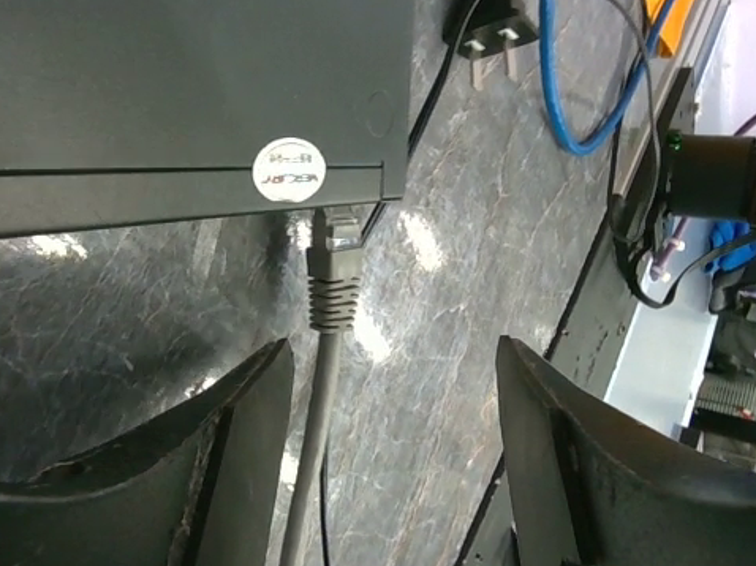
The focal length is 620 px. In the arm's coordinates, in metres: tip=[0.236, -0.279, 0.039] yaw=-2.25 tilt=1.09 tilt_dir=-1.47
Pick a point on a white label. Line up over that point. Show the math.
White label: pixel (290, 169)
Where the gripper would land: (338, 340)
Error right in the image ≈ -0.026 m
Error up in the image ≈ 0.045 m
Image right, in the arm's axes = (cos(yaw), sin(yaw)) = (cos(-2.25), sin(-2.25)) = (-0.628, -0.778)
Image up, in the arm's axes = (-sin(yaw), cos(yaw)) = (0.778, -0.628)
Move = error right * image right + error up * image up = -0.026 * (-0.628, -0.778) + 0.045 * (0.778, -0.628) = (0.051, -0.008) m
Target = tip + move = (0.236, -0.279) + (0.051, -0.008) = (0.287, -0.287) m
Length of the move = sqrt(0.051^2 + (-0.008)^2) = 0.052 m
Lined up before the move (within 0.02 m)? 0.052 >= 0.02, so no
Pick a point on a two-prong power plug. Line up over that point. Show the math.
Two-prong power plug: pixel (497, 29)
Where the gripper would land: (338, 340)
Error right in the image ≈ 0.078 m
Error up in the image ≈ 0.087 m
Image right, in the arm's axes = (cos(yaw), sin(yaw)) = (cos(-2.25), sin(-2.25)) = (-0.628, -0.778)
Image up, in the arm's axes = (-sin(yaw), cos(yaw)) = (0.778, -0.628)
Move = error right * image right + error up * image up = 0.078 * (-0.628, -0.778) + 0.087 * (0.778, -0.628) = (0.019, -0.115) m
Target = tip + move = (0.236, -0.279) + (0.019, -0.115) = (0.255, -0.394) m
Length of the move = sqrt(0.019^2 + (-0.115)^2) = 0.117 m
Lined up before the move (within 0.02 m)? 0.117 >= 0.02, so no
